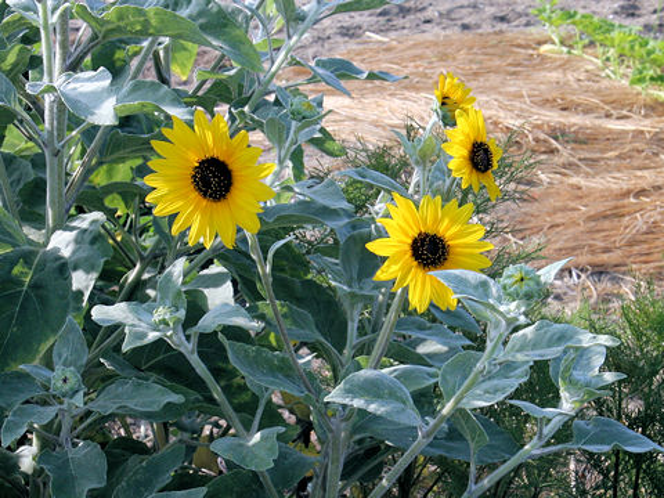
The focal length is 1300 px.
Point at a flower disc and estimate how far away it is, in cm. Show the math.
Pixel: (208, 180)
Opposite edges: (173, 116), (252, 233)
Apparent span = √((252 − 173)² + (233 − 116)²) = 141 px
Actual span ≈ 8.8 cm
Distance from the camera = focal length × actual span / apparent span = 1300 × 8.8 / 141 = 81.1 cm
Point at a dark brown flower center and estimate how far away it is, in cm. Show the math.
Pixel: (212, 179)
Opposite edges: (201, 159), (223, 198)
Apparent span = √((223 − 201)² + (198 − 159)²) = 45 px
Actual span ≈ 2.8 cm
Distance from the camera = focal length × actual span / apparent span = 1300 × 2.8 / 45 = 80.9 cm
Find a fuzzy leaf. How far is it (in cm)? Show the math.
Pixel: (376, 396)
Opposite edges: (340, 383), (418, 412)
Apparent span = √((418 − 340)² + (412 − 383)²) = 83 px
Actual span ≈ 5.2 cm
Distance from the camera = focal length × actual span / apparent span = 1300 × 5.2 / 83 = 81.4 cm
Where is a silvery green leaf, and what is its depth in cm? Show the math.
Pixel: (441, 439)
Opposite edges: (353, 426), (519, 448)
Apparent span = √((519 − 353)² + (448 − 426)²) = 167 px
Actual span ≈ 12.3 cm
Distance from the camera = focal length × actual span / apparent span = 1300 × 12.3 / 167 = 95.7 cm
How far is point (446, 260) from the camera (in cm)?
82.5
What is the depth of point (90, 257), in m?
0.917
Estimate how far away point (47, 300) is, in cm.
91.0
